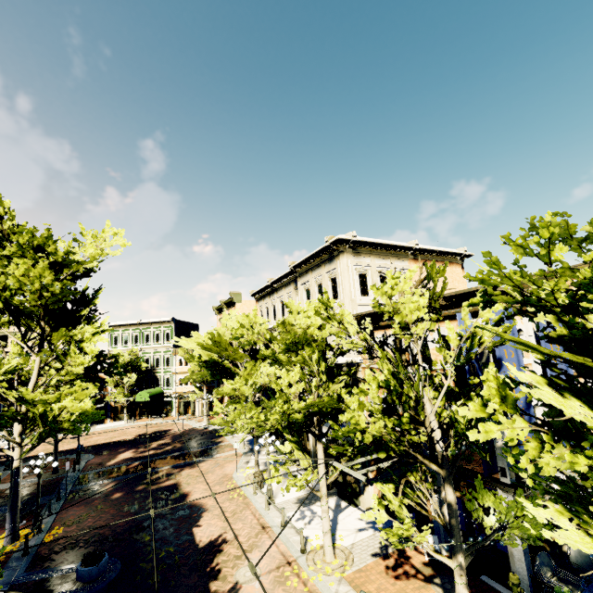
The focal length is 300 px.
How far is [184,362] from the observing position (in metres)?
44.1

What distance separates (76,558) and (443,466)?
637 inches

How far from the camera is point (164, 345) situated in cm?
4494

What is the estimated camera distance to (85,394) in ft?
51.5

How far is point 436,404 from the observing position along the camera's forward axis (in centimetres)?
833

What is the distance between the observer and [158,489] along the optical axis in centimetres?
1939

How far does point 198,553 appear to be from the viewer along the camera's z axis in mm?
12773

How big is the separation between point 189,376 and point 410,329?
34717mm

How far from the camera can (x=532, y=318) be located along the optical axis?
5691mm

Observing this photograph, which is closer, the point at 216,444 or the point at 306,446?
the point at 306,446

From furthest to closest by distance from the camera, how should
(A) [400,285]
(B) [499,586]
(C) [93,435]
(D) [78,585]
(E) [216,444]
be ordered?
(C) [93,435]
(E) [216,444]
(D) [78,585]
(B) [499,586]
(A) [400,285]

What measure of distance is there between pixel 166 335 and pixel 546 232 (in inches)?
1903

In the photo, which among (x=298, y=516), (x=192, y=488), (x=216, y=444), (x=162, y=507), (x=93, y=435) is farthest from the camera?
(x=93, y=435)

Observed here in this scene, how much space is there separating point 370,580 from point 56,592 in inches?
455

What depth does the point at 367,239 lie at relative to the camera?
17.2m

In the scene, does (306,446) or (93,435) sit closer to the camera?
(306,446)

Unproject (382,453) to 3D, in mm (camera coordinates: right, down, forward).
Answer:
(2423, 4440, 8383)

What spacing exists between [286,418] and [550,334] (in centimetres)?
865

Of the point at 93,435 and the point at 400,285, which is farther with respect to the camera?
the point at 93,435

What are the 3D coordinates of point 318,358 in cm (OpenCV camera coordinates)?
(78, 221, 1063)

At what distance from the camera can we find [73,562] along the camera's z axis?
12.8 meters

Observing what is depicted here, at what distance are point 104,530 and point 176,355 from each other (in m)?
30.8

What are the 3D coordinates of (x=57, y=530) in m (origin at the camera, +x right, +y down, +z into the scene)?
(-12.42, 12.18, 15.44)
